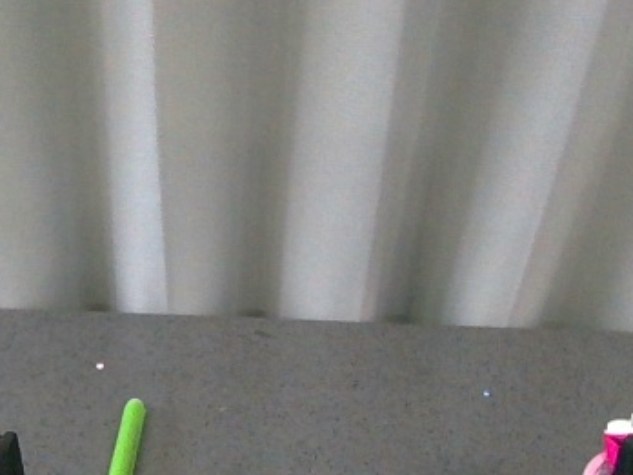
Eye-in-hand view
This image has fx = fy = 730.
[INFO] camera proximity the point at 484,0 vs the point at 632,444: The point at 632,444.
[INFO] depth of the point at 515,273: 0.648 m.
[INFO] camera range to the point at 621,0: 0.558 m.
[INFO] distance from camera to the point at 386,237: 0.635 m.
